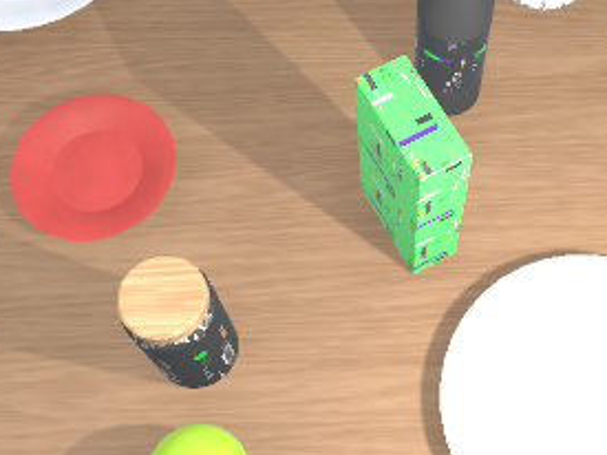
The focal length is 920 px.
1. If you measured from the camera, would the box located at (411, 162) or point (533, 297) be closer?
the box located at (411, 162)
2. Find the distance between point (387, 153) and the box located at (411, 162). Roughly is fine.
0.05 meters
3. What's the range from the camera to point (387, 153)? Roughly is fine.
0.64 meters
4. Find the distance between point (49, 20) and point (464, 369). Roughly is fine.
0.48 meters
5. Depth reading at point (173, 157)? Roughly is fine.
0.80 meters
